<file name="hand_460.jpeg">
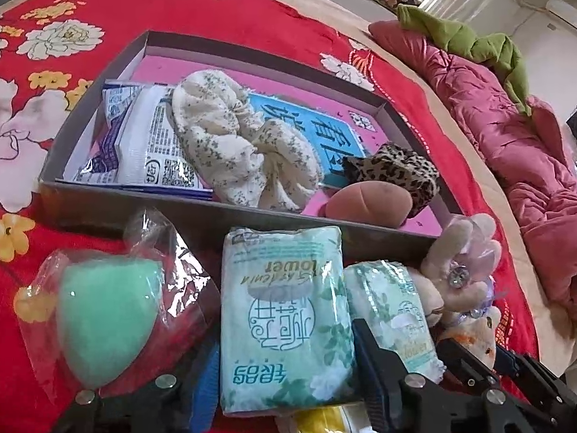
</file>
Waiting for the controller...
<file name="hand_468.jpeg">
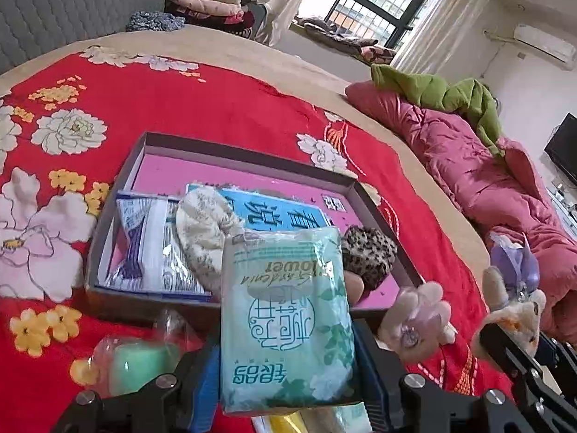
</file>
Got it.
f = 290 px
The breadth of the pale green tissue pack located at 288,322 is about 4.8 cm.
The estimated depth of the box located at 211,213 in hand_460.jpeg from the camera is 11.6 cm.
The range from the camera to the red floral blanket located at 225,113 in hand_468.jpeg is 43.2 cm.
